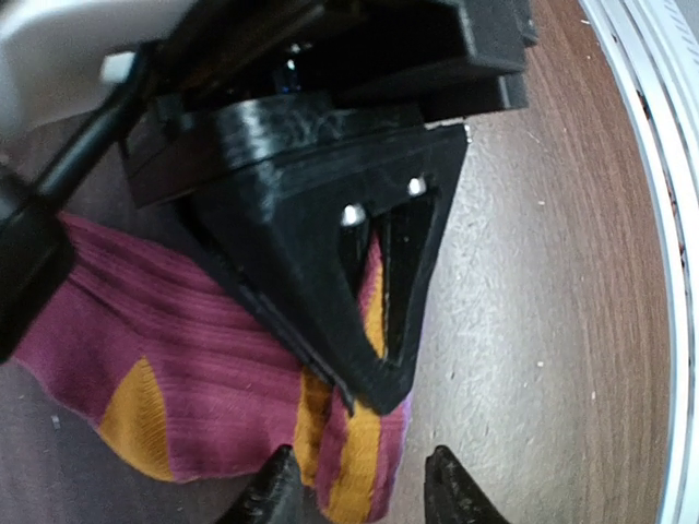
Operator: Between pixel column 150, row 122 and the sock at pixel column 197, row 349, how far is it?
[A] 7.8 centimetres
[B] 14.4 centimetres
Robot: A
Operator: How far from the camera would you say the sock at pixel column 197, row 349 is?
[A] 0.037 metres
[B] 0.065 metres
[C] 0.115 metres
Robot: C
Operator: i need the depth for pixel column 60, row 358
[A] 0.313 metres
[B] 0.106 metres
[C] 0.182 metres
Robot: B
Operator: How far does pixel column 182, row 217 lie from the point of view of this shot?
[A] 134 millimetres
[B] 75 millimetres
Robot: B
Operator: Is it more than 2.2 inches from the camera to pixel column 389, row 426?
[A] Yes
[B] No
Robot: A
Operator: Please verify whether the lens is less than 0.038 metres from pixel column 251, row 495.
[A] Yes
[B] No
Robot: B
